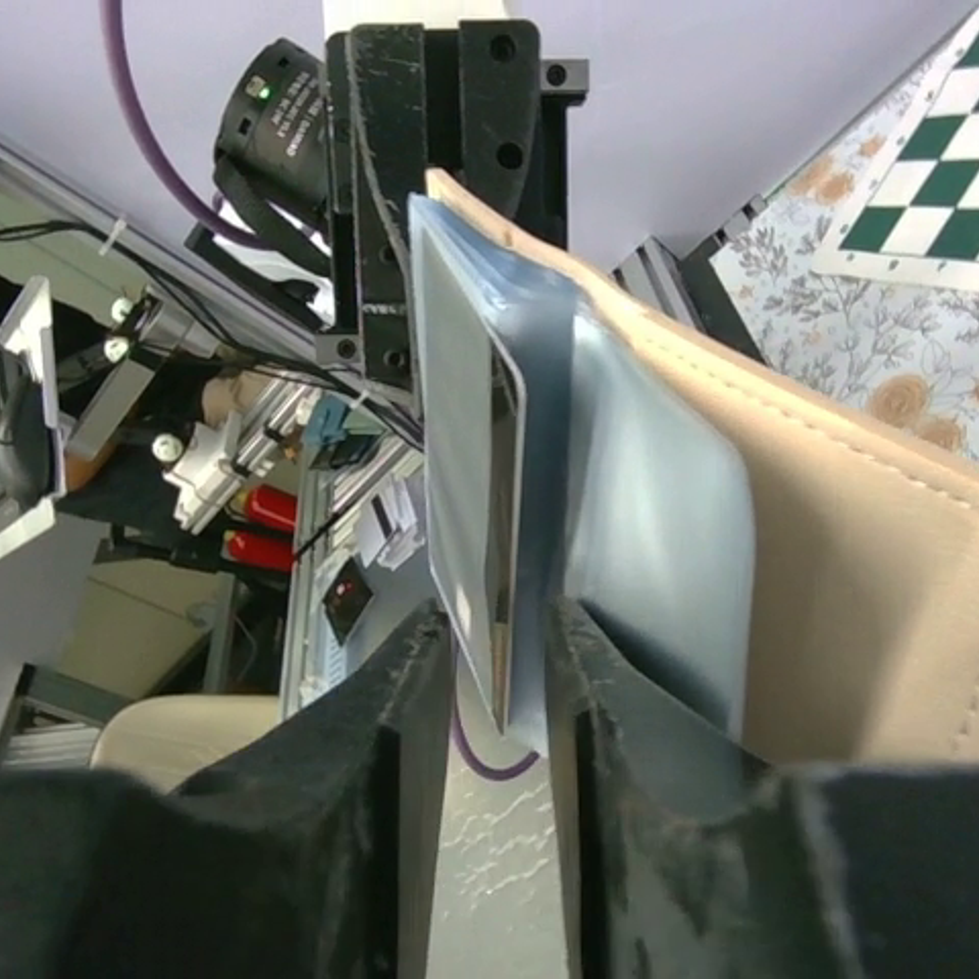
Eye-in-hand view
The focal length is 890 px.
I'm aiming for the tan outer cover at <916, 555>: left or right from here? right
